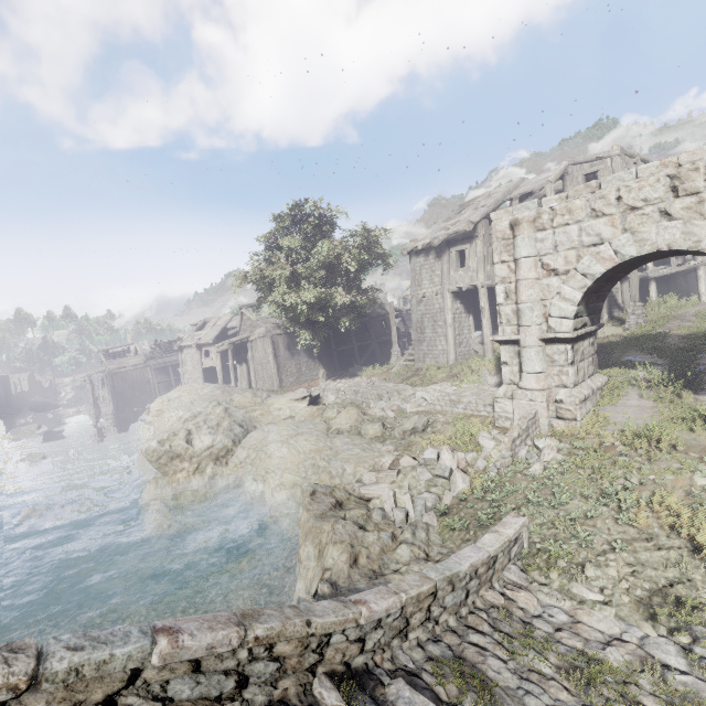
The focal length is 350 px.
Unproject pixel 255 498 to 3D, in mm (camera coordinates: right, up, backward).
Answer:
(-3654, -5429, -13211)

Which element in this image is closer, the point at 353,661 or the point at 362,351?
the point at 353,661

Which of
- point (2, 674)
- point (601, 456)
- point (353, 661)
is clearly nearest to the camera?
point (2, 674)

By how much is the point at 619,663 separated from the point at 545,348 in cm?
722

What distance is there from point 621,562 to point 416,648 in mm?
3995

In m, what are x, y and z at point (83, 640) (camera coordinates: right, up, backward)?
(-1.92, -2.05, -2.52)

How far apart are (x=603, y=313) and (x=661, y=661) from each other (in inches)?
799

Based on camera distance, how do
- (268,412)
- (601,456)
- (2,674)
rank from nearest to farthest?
(2,674) → (601,456) → (268,412)

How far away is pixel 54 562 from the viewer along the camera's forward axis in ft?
40.8

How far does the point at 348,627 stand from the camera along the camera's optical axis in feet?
12.6

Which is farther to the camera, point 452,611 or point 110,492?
point 110,492

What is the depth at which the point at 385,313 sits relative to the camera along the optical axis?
3891 centimetres

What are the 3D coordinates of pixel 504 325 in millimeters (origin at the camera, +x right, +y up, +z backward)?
(4643, 827, -10805)

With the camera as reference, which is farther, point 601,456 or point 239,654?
point 601,456

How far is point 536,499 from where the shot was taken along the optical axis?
7488 mm

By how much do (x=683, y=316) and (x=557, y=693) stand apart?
19.5 metres

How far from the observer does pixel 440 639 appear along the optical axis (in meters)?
4.72

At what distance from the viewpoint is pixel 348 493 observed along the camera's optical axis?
10.1 meters

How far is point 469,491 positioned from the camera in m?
8.73

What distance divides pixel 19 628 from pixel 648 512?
14.7m

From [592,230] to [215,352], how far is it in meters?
39.4

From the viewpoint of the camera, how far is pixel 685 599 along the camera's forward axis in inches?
196

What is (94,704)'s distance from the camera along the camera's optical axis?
2.42m
